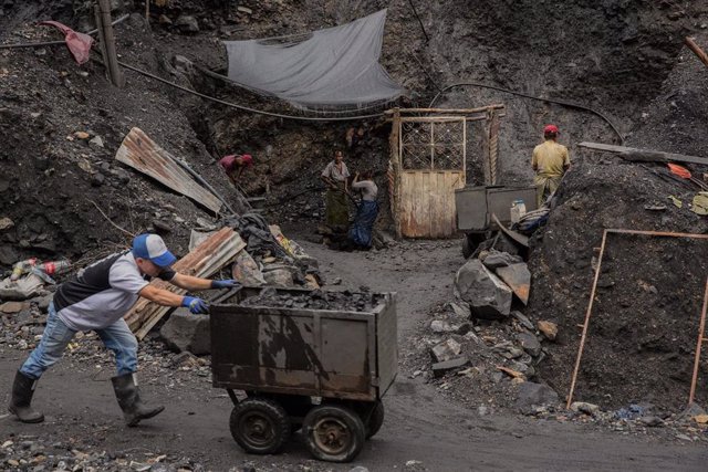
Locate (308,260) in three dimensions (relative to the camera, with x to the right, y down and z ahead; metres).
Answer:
(-0.65, 0.34, 10.52)

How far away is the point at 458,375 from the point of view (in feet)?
26.3

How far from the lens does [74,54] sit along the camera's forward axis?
39.4ft

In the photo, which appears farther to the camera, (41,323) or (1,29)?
(1,29)

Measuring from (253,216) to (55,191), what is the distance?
8.61 ft

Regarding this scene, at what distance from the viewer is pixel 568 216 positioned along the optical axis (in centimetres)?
982

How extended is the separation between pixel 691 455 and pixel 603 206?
13.3 feet

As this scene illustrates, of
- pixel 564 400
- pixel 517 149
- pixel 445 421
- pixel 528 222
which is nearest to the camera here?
pixel 445 421

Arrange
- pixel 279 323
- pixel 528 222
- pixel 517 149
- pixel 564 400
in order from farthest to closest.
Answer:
pixel 517 149, pixel 528 222, pixel 564 400, pixel 279 323

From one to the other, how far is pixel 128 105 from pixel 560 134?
10.1 meters

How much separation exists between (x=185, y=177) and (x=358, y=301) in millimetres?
6053

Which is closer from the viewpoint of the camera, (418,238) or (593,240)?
(593,240)

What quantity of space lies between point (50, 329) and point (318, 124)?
12.3 m

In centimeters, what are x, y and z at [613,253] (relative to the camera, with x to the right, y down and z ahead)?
(325, 22, 935)

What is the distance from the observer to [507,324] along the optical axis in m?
9.25

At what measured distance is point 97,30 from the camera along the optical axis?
12562 mm

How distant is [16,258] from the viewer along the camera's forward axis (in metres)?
9.74

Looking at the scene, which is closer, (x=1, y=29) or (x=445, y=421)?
(x=445, y=421)

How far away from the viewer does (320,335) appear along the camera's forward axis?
5.41m

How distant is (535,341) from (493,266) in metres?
1.14

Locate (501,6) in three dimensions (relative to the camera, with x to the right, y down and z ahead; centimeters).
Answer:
(364, -567, 1836)

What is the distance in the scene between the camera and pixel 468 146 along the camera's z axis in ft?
56.3

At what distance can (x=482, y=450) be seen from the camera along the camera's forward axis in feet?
20.2
